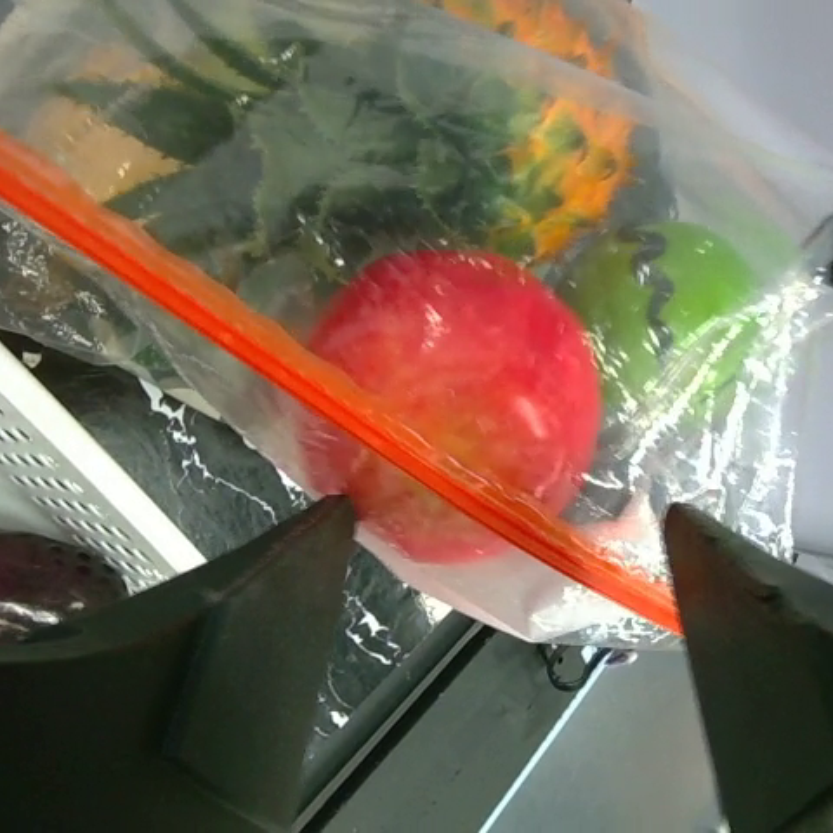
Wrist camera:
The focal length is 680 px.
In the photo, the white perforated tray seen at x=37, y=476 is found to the left of the gripper.
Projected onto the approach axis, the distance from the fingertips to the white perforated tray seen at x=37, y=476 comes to 5.5 cm.
